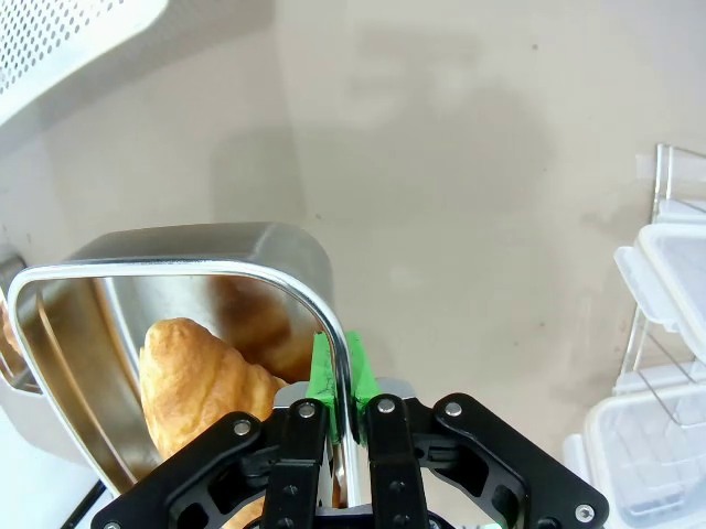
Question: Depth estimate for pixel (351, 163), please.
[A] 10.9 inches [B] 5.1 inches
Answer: A

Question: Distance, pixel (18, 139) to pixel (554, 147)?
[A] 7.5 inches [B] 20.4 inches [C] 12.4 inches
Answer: B

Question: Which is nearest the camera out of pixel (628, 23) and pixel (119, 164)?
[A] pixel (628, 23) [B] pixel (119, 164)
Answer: A

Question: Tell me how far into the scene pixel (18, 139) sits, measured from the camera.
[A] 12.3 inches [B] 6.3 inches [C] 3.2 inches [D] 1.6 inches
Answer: A

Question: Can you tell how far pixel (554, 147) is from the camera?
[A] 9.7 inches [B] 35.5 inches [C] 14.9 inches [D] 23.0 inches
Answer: A

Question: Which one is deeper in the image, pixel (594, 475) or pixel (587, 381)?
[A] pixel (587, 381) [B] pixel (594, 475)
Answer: A

